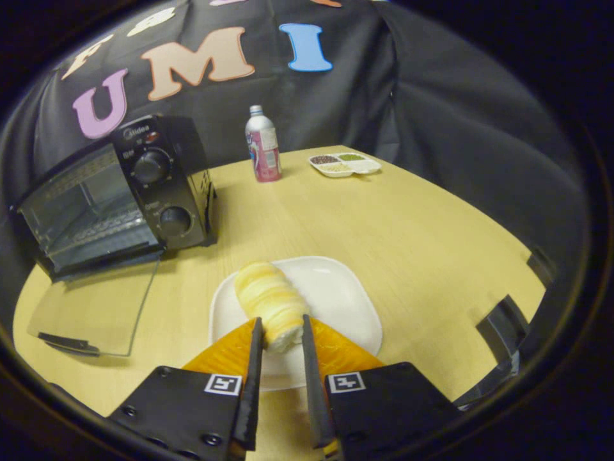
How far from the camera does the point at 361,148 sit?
2.543 ft

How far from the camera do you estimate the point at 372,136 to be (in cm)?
75.0

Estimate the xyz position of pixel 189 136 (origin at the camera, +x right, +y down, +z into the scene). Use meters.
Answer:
(-0.168, -0.164, 0.245)

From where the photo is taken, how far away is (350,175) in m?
0.457

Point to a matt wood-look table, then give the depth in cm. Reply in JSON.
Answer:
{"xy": [395, 243], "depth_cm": 25.4}

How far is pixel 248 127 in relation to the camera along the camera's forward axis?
0.380 metres

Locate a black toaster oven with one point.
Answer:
[126, 192]

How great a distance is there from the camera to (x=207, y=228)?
0.824 ft

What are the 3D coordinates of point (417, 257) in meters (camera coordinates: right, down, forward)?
(0.136, 0.035, 0.229)

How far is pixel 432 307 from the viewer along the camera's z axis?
0.544 ft

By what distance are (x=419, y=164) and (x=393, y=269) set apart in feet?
2.357

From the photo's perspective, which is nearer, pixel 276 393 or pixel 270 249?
pixel 276 393

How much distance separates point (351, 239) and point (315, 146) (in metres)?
0.581

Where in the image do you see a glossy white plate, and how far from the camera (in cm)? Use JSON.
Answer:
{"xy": [344, 300], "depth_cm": 17.8}

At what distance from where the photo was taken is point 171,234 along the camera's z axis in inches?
8.21

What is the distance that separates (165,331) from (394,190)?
44.1 centimetres

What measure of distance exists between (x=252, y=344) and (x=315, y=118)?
759 millimetres

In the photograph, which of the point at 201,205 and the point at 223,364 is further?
the point at 201,205

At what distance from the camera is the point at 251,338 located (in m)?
0.108

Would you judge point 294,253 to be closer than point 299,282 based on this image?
No
